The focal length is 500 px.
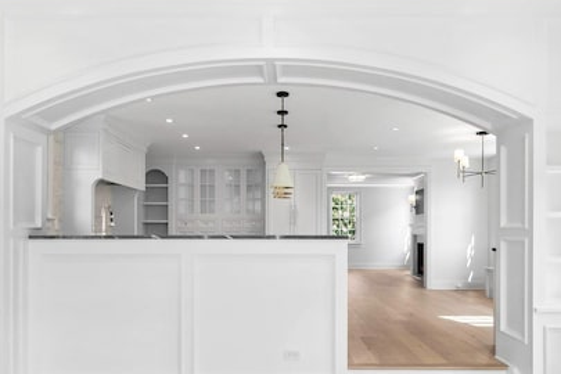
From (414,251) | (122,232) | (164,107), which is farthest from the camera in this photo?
(414,251)

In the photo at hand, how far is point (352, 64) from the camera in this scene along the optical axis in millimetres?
3342

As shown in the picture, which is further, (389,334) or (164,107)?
(164,107)

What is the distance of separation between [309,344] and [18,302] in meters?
2.03

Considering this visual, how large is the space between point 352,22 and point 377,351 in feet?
8.22

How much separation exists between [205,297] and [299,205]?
20.0 feet

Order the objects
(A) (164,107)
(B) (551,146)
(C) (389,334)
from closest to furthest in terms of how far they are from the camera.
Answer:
(B) (551,146)
(C) (389,334)
(A) (164,107)

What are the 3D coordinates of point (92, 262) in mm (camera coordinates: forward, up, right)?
(3613, -545, -1348)

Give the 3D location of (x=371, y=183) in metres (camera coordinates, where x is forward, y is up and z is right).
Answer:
(13.07, 0.08, 2.38)

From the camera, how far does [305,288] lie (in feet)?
11.9

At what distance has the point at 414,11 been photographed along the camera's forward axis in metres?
3.33

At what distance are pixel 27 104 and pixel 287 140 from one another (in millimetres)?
5220

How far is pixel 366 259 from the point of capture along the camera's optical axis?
1309cm

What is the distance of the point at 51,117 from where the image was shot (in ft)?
12.4

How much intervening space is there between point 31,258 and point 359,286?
657 cm

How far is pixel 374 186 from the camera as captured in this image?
43.3 feet

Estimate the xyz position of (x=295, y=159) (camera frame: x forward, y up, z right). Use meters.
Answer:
(9.64, 0.50, 0.29)

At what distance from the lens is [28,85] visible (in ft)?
11.1

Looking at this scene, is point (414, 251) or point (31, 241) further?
point (414, 251)

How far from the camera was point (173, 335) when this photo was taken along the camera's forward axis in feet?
11.7

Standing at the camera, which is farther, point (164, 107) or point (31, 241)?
point (164, 107)

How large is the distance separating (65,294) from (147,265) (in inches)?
24.3

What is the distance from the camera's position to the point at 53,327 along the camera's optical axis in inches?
141
